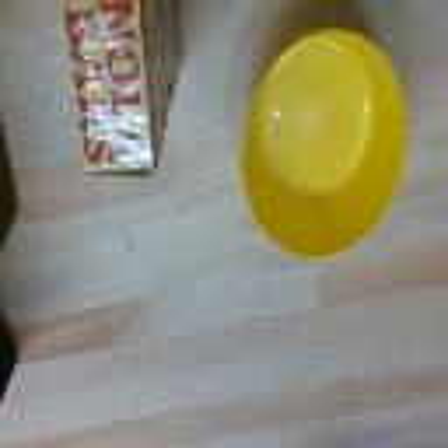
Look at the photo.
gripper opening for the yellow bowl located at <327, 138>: 10.8 cm
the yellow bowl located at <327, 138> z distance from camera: 32.0 cm
